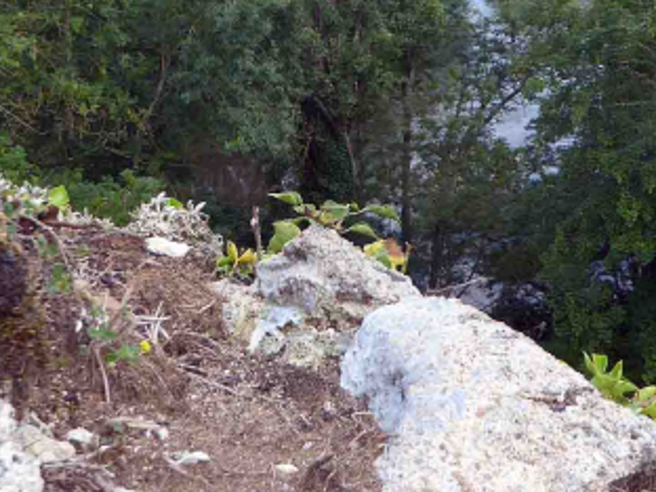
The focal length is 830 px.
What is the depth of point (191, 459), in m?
2.71
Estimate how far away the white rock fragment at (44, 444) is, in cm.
248.5
